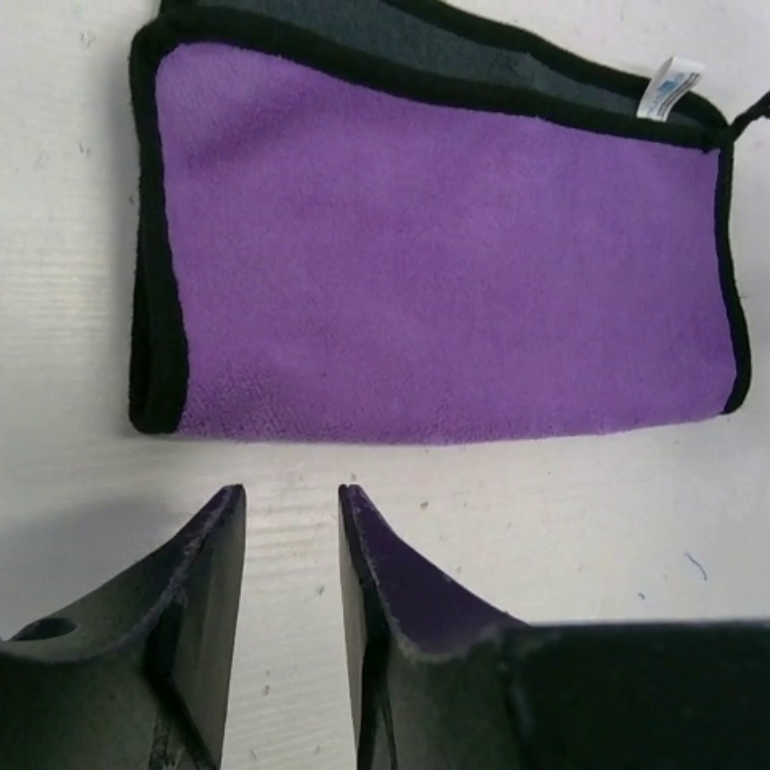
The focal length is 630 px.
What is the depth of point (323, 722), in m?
0.21
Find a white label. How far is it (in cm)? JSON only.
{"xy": [679, 76], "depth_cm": 28.0}
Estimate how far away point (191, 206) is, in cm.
18.1
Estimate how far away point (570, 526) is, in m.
0.27
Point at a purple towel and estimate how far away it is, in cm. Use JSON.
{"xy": [393, 255], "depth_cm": 22.1}
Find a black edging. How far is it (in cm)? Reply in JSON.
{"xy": [159, 332], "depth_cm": 17.1}
